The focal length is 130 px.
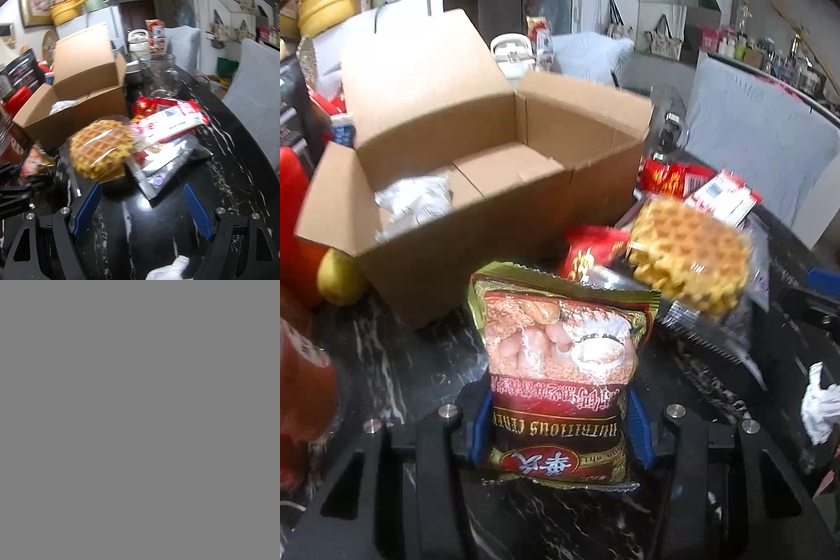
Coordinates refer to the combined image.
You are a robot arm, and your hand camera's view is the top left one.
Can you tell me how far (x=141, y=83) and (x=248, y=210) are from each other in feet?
1.394

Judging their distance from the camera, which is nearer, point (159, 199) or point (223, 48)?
point (159, 199)

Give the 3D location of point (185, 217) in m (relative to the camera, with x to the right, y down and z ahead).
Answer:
(0.058, 0.097, 0.140)

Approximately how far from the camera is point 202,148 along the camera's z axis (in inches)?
7.07

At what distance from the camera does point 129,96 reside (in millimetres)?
361

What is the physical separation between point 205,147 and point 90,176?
18.5 cm

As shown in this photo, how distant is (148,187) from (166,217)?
47 mm

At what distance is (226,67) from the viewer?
4.896 feet

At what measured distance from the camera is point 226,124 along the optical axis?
0.237 metres

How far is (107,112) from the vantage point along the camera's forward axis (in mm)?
238

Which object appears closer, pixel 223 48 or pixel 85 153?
pixel 85 153

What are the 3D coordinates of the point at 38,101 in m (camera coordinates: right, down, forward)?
(-0.286, -0.113, 0.280)

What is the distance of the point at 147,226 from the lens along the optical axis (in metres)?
0.141

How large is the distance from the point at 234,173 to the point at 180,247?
0.135m

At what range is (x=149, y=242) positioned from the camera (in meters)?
0.125

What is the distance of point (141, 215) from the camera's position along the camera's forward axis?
15.2 centimetres
